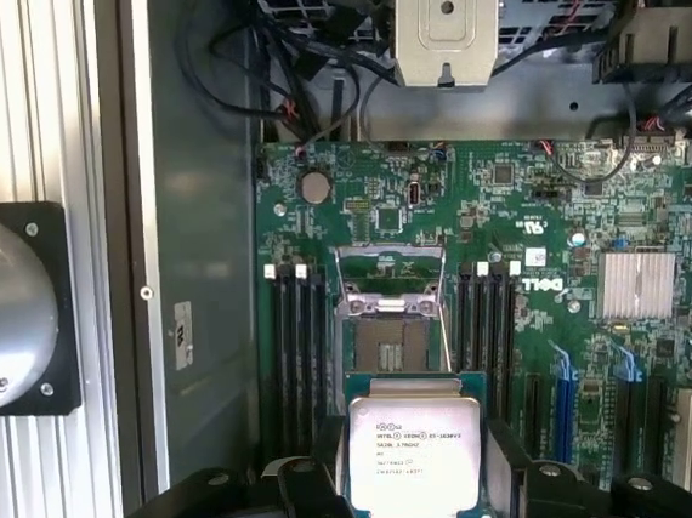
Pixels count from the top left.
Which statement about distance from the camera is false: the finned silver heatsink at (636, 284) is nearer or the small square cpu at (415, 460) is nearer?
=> The finned silver heatsink is nearer.
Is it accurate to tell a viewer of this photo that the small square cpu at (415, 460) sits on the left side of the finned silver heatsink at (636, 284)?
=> Yes.
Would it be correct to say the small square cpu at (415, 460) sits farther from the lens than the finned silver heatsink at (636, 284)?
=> No.
